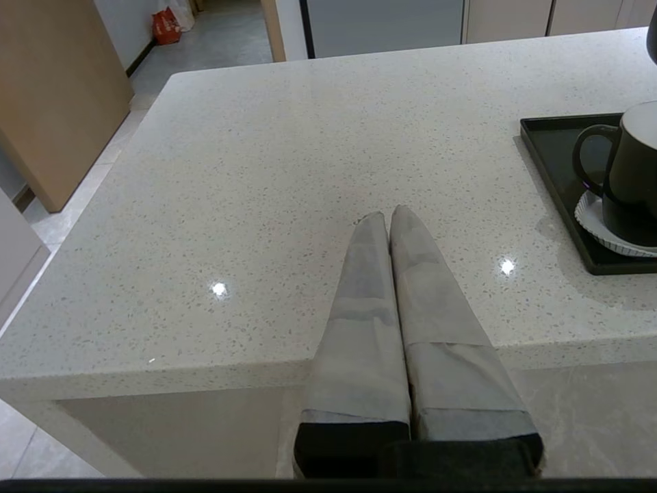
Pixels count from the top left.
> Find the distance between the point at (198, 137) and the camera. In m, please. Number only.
0.641
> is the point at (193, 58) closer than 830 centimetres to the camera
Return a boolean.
true
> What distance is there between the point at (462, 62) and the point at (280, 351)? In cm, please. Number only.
57.2
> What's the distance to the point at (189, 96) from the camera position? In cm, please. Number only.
74.2
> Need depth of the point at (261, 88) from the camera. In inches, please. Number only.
28.8
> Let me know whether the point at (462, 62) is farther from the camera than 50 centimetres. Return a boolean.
true
